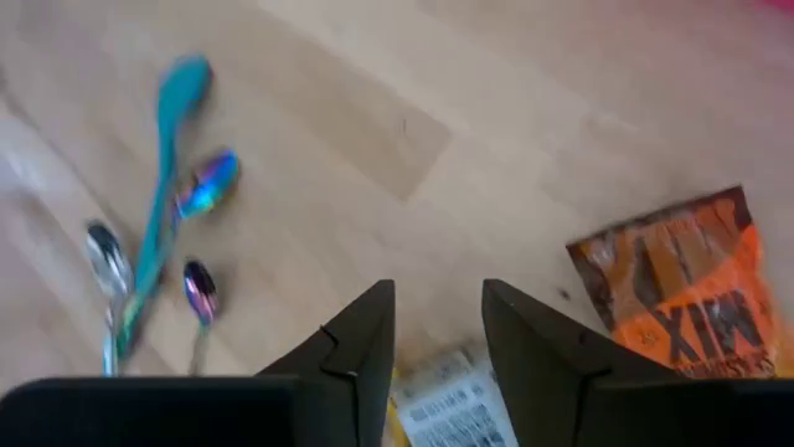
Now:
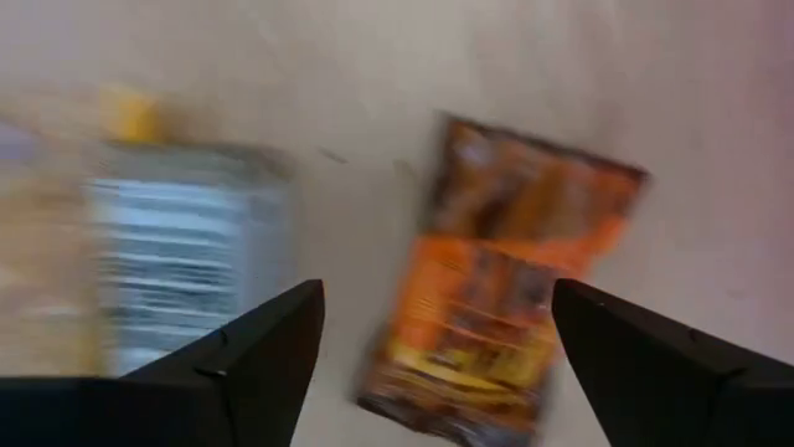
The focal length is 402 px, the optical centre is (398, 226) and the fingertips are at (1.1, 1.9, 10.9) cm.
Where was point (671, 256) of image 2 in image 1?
out of view
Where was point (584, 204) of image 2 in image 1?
[708, 236]
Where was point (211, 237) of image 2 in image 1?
[484, 410]
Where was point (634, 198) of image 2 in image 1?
[745, 207]
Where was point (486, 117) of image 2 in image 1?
[590, 229]
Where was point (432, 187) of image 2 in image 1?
[591, 294]
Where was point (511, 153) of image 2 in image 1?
[628, 237]
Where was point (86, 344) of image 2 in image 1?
out of view
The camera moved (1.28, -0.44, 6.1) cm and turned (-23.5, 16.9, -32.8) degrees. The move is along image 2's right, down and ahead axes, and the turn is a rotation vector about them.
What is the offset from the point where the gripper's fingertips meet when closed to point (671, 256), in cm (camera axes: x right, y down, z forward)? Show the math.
Match in image 1: out of view, so can't triangulate
Depth by eye ≈ 14.5 cm
Right of the camera ≈ 10.0 cm
Down from the camera ≈ 1.1 cm
Offset = (right, down, depth) - fingertips = (10.0, 1.1, 14.5) - (1.1, 1.9, 10.9) = (8.9, -0.8, 3.6) cm
Would closing now pinch that exact spot? no
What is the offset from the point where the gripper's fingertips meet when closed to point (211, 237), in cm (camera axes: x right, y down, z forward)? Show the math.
Match in image 1: (484, 410)
Lens distortion: small
Corrected for the turn = (484, 410) rotated by (23.5, -16.9, 32.8) degrees = (307, 225)
Shift in x = 307 - 211 = 96 px
Pixels from centre = 307 - 398 = -91 px
Depth = (focal length · move right - pixels from centre · move ahead) / shift = (402 · 1.28 - (-91) · 6.1) / 96 = (514.56 - (-555.1)) / 96 = 1069.66 / 96 = 11.1 cm
Right of the camera = (x - centre x) · depth / focal length = (211 - 398) · 11.1 / 402 = -5.2 cm
Down from the camera = (y - centre y) · depth / focal length = (237 - 226) · 11.1 / 402 = 0.3 cm
Offset = (right, down, depth) - fingertips = (-5.2, 0.3, 11.1) - (1.1, 1.9, 10.9) = (-6.3, -1.6, 0.2) cm
Would closing now pinch that exact spot? no
